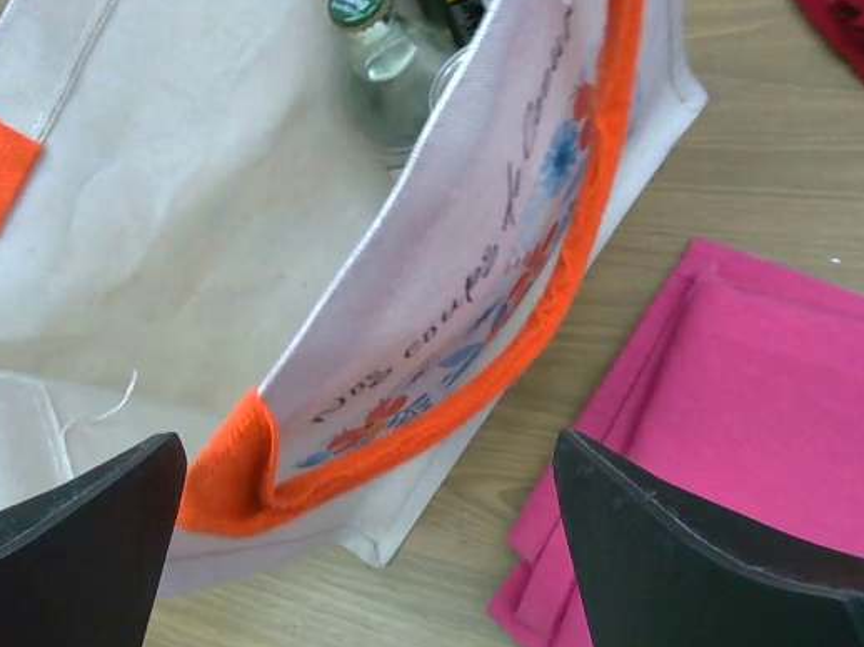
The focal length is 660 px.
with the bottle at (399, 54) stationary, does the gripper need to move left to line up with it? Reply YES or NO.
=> NO
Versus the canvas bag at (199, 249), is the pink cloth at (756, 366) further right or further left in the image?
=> right
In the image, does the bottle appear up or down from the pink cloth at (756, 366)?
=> up
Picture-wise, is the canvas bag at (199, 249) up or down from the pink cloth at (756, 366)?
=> up
